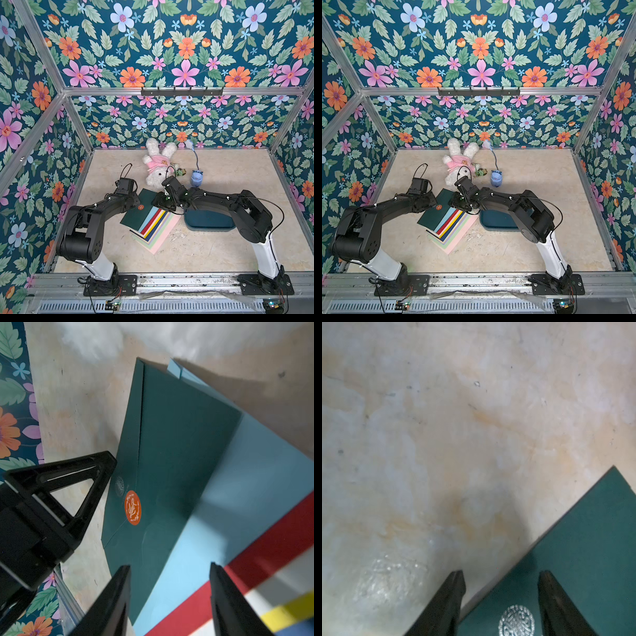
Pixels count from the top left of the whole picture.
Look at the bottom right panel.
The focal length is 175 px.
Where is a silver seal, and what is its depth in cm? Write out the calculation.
Position in the image: (516, 621)
Opposite edges: (499, 620), (534, 620)
Size in pixels = 534 - 499 = 35 px
Real size ~ 2.0 cm
Depth = focal length * real size / size in pixels = 175 * 2.0 / 35 = 10.0 cm
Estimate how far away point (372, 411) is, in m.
0.087
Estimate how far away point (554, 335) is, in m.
0.111
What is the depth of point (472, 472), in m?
0.098
